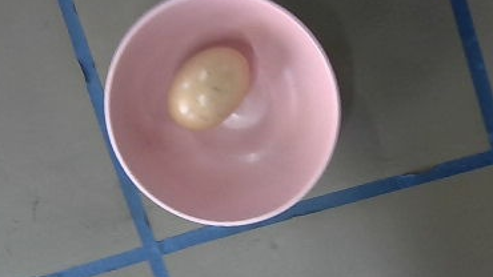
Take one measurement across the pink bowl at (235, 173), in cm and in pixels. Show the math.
Actual span ≈ 13.5 cm
Edges: (105, 106), (339, 106)
Span in pixels = 339 - 105 = 234 px
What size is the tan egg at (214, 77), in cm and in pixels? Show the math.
Actual span ≈ 5.7 cm
Edges: (183, 125), (234, 49)
Span in pixels = √((234 - 183)² + (125 - 49)²) = 92 px
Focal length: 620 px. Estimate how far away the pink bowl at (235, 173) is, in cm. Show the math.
Distance from the camera = focal length × actual span / span in pixels = 620 × 13.5 / 234 = 35.8 cm
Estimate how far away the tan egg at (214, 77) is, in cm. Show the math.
Distance from the camera = focal length × actual span / span in pixels = 620 × 5.7 / 92 = 38.4 cm
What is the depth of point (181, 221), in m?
0.42
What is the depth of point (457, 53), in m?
0.39
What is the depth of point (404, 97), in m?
0.39
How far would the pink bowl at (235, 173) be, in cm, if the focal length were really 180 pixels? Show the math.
Distance from the camera = focal length × actual span / span in pixels = 180 × 13.5 / 234 = 10.4 cm
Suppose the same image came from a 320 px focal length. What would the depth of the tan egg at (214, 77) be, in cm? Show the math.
Distance from the camera = focal length × actual span / span in pixels = 320 × 5.7 / 92 = 19.8 cm
